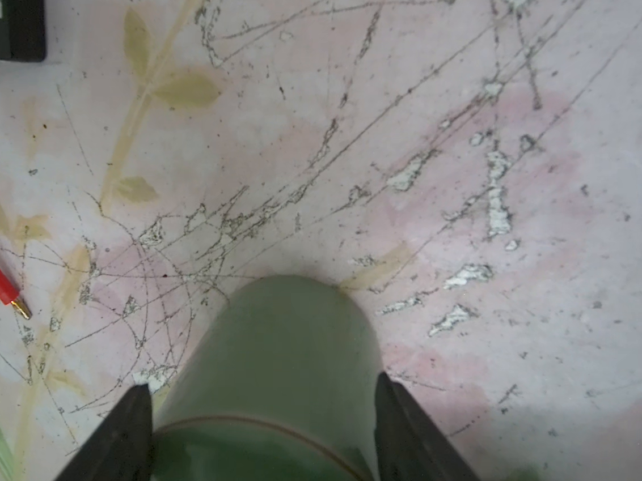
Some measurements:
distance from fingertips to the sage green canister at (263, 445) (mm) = 10
